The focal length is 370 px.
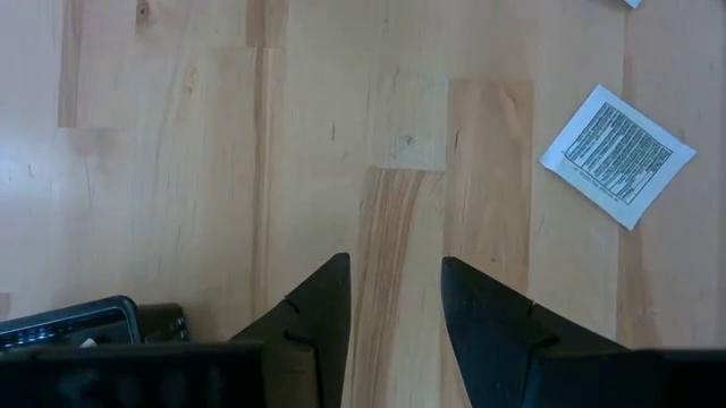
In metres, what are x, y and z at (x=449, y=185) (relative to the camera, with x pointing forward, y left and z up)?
(0.189, -0.043, 0.011)

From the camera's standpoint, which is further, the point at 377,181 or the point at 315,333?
the point at 377,181

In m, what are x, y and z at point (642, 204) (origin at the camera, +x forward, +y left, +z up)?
(0.180, -0.137, 0.001)

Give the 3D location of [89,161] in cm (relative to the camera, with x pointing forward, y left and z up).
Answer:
(20.5, 15.6, 2.6)

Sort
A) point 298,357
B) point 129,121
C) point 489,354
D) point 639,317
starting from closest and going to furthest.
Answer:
point 298,357, point 489,354, point 639,317, point 129,121

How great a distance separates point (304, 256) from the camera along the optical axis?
0.194 metres

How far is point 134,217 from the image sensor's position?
7.96 inches

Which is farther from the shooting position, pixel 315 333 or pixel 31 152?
pixel 31 152

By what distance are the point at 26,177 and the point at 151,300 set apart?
103 mm

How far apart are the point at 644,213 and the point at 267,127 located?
19.8cm

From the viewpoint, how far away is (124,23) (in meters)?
0.205

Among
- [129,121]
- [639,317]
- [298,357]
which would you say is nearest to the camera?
[298,357]

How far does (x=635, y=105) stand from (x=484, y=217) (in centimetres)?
9.3

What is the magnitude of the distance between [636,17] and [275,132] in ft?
0.634

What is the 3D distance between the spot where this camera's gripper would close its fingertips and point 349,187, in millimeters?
90

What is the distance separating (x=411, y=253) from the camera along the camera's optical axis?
190mm

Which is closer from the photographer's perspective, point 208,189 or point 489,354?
point 489,354

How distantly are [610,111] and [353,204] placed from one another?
5.41 inches

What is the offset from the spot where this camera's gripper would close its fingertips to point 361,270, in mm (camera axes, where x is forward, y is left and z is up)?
(82, 13, -14)

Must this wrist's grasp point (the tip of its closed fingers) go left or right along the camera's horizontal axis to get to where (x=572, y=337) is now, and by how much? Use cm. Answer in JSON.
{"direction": "right", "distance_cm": 2.5}

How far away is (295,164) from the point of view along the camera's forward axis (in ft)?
0.641

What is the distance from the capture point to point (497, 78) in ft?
0.616

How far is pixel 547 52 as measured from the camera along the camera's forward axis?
0.610 ft

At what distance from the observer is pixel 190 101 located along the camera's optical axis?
0.201 metres

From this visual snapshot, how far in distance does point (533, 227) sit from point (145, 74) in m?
0.225

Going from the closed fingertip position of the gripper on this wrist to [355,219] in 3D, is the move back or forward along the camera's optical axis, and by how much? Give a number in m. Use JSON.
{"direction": "forward", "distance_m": 0.083}

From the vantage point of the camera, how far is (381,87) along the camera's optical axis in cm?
19.3
